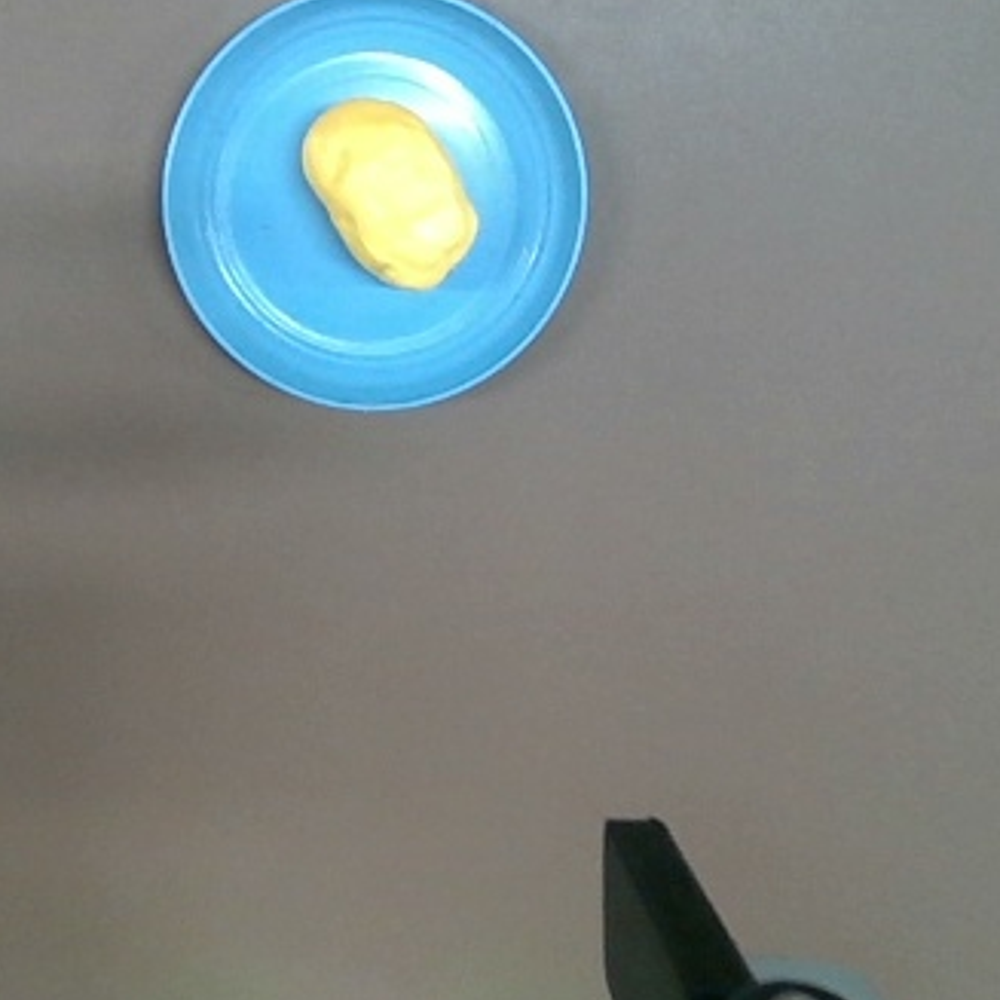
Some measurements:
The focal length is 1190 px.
Going sideways, which direction moves the gripper toward the yellow potato: right or left?
Options: right | left
Answer:
right
As the camera sees it, how much left or right, up or down, and forward or back does the yellow potato at pixel (x=383, y=178) need to travel to get to the blue plate at pixel (x=276, y=285)?
Options: left 5cm, up 4cm and forward 6cm | left 5cm, down 4cm and forward 6cm | right 5cm, down 4cm and forward 6cm | right 5cm, up 4cm and forward 6cm
Answer:
left 5cm, down 4cm and forward 6cm
